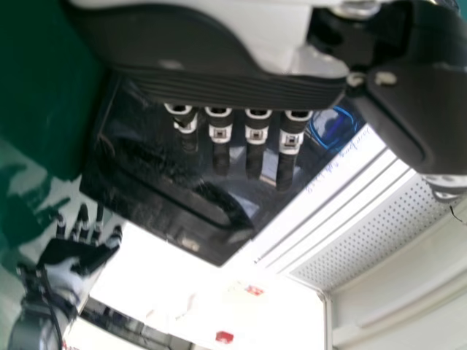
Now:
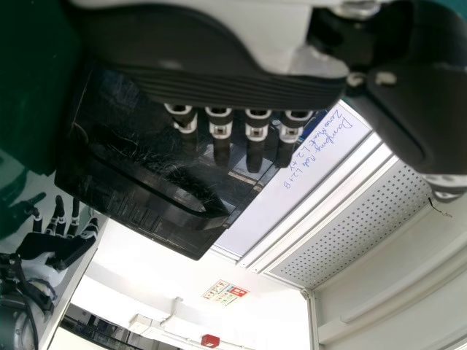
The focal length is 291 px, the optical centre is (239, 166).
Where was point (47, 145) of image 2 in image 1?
[71, 155]
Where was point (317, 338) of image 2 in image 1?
[331, 341]
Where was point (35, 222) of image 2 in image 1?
[59, 227]
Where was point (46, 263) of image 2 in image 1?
[70, 270]
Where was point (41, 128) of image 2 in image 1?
[67, 140]
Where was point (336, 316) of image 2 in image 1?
[351, 320]
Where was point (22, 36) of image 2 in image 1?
[46, 55]
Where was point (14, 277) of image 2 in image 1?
[40, 287]
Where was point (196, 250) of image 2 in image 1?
[219, 258]
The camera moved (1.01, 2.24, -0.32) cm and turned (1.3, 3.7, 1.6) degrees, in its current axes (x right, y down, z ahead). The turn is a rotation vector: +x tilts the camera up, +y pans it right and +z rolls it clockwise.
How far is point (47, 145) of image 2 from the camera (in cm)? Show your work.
Match in image 1: (71, 155)
Lens distortion: too large to triangulate
Estimated depth ≈ 26.5 cm
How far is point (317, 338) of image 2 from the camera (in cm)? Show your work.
Match in image 1: (331, 341)
Lens distortion: too large to triangulate
Estimated depth ≈ 78.5 cm
